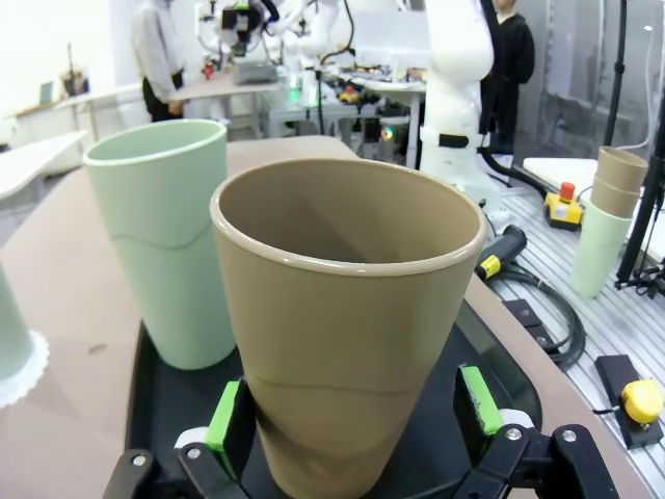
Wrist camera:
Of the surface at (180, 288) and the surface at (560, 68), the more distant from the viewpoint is the surface at (560, 68).
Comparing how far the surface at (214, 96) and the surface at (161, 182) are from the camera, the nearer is the surface at (161, 182).
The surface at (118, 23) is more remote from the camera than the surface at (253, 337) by 2756 millimeters.
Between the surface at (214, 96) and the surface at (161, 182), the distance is 1815 millimeters.
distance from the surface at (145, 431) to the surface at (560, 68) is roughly 3570 millimeters
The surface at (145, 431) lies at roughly 201 millimeters from the camera.
